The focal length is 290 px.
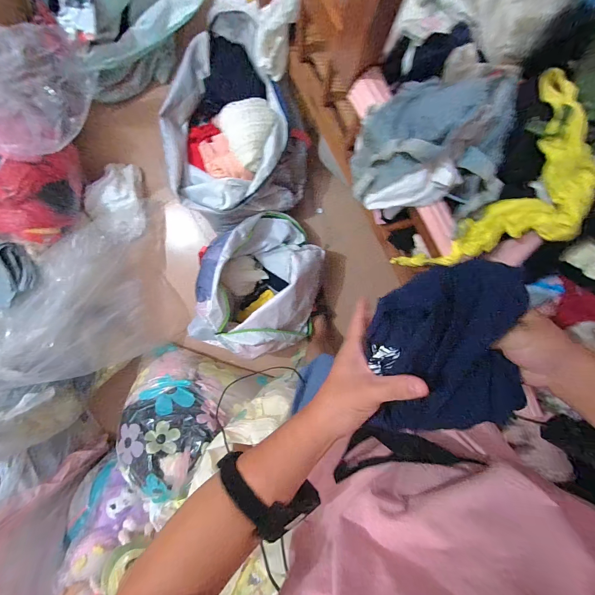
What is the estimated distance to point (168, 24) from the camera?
103.0cm

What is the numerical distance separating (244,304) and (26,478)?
0.989 m

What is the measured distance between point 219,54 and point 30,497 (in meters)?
1.652

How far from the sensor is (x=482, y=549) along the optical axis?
9.98 inches

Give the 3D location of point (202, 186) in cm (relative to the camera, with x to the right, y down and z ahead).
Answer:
(-32.0, -37.5, 97.8)

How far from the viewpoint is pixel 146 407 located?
103.5 cm

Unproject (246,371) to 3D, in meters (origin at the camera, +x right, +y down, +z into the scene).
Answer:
(-0.212, 0.309, 1.209)

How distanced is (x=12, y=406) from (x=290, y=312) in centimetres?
90.0

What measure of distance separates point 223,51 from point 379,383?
114.6cm

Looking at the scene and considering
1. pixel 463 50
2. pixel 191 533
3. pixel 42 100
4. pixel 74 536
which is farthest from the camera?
pixel 74 536

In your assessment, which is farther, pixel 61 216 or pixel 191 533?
pixel 61 216

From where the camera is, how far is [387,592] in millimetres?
234

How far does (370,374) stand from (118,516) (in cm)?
117.5

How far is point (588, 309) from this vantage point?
545mm

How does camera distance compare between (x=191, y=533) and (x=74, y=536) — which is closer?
(x=191, y=533)

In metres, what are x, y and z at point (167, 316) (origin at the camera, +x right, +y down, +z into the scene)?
(-0.560, 0.083, 1.249)

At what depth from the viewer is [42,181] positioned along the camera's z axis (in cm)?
94.4

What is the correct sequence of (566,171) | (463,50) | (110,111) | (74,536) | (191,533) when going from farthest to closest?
1. (110,111)
2. (74,536)
3. (463,50)
4. (566,171)
5. (191,533)

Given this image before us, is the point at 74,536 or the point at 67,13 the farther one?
the point at 74,536

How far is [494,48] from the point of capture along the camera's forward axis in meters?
0.523

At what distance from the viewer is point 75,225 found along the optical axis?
1.081 meters

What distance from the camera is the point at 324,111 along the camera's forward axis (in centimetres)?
75.7

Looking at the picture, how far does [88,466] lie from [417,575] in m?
1.432
